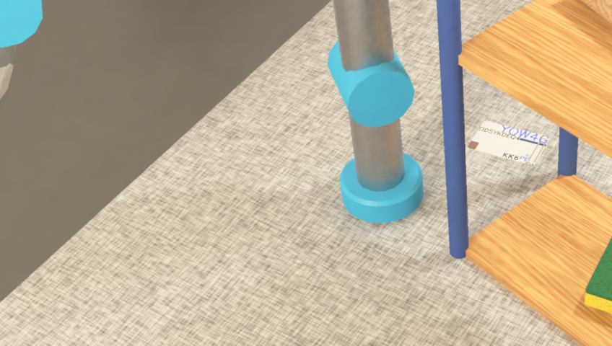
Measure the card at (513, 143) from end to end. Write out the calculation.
Physical size ≈ 8.5 cm
Opposite edges: (475, 133), (542, 151)
Size in the image = √((542 − 475)² + (151 − 133)²) = 69 px
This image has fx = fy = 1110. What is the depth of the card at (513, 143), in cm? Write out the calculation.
Distance from the camera = focal length × physical size ÷ size in the image = 1110 × 8.5 ÷ 69 = 136.7 cm
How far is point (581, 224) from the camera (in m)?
1.218
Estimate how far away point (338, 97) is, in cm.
144.6
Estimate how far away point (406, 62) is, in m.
1.483
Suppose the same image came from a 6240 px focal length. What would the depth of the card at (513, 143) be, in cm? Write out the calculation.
Distance from the camera = focal length × physical size ÷ size in the image = 6240 × 8.5 ÷ 69 = 768.7 cm
